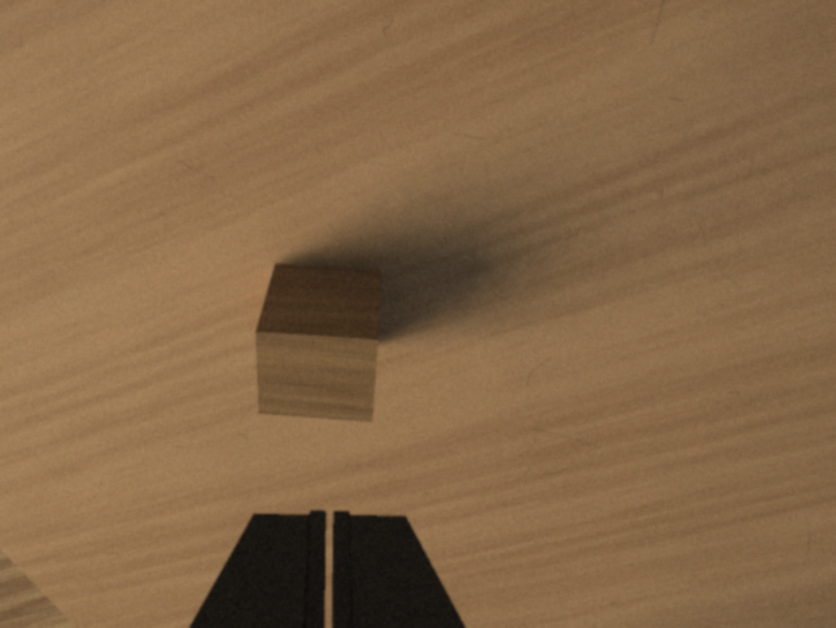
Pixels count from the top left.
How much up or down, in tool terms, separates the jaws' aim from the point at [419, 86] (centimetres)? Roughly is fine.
up: 5 cm
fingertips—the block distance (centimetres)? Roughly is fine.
5 cm
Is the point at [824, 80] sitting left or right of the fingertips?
right
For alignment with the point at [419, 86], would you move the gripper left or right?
right
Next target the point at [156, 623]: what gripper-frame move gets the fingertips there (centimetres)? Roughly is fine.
left: 5 cm; down: 11 cm; forward: 9 cm
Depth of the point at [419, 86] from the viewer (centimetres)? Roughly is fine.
14 cm
